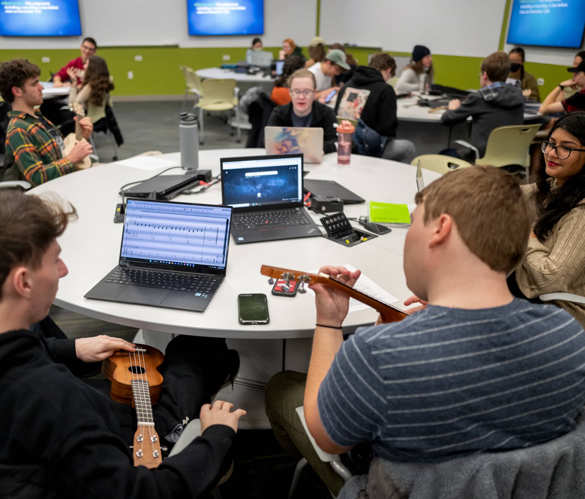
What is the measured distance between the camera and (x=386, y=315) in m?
1.37

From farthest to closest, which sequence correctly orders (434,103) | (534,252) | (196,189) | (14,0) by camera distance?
(14,0), (434,103), (196,189), (534,252)

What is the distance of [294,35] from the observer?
390 inches

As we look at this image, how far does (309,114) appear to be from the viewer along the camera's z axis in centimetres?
346

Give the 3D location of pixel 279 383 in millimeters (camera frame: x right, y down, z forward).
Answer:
(-42, 433, 1570)

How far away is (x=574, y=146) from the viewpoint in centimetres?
190

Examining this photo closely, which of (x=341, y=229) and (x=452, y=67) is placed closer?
(x=341, y=229)

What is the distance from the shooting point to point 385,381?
85 centimetres

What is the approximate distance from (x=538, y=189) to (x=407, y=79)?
4.42 m

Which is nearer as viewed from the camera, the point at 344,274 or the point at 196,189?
the point at 344,274

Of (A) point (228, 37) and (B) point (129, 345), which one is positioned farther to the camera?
(A) point (228, 37)

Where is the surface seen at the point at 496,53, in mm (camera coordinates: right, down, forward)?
(1841, -1770, 4387)

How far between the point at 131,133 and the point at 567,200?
637cm

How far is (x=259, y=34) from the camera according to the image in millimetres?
9750

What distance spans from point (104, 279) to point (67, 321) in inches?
52.0

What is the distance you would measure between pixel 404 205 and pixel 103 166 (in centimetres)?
187

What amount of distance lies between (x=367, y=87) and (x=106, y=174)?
237 centimetres

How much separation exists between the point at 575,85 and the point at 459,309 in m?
5.37

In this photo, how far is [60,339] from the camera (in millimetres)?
1623

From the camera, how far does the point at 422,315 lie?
92cm

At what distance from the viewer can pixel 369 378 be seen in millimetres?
865

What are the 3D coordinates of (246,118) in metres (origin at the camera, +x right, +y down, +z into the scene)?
(-0.68, -1.92, 7.11)

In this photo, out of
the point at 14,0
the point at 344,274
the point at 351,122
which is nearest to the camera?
the point at 344,274
